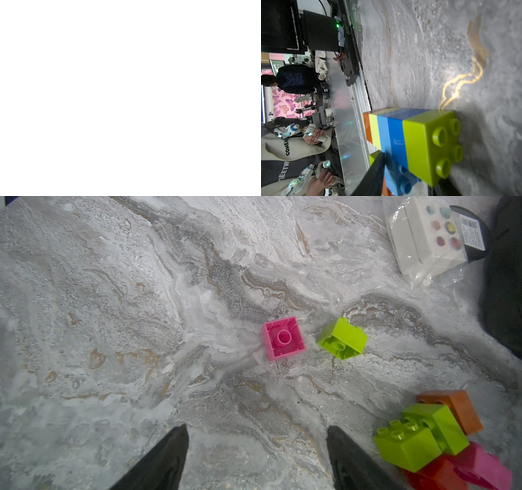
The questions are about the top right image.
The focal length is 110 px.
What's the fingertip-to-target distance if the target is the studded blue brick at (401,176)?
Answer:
1.6 cm
